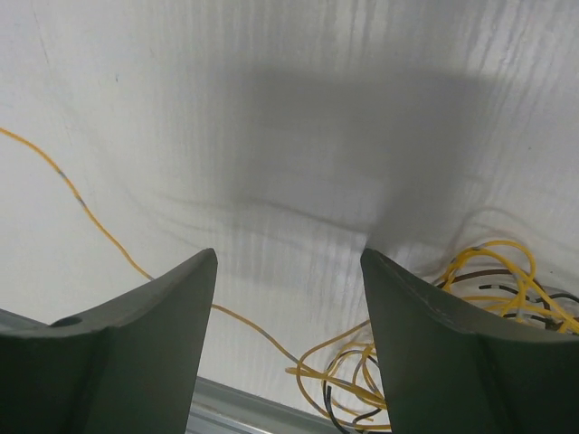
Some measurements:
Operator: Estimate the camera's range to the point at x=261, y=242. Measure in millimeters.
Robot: 164 mm or so.
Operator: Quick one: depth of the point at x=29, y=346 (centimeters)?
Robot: The camera is 4.4 cm from the point at x=29, y=346.
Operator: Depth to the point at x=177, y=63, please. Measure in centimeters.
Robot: Around 13.1 cm.
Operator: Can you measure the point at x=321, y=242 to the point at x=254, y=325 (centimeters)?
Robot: Close to 7.2 cm.
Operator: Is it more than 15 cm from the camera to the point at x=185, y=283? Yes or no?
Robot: no
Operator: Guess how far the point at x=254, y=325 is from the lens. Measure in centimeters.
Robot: Looks like 19.5 cm.
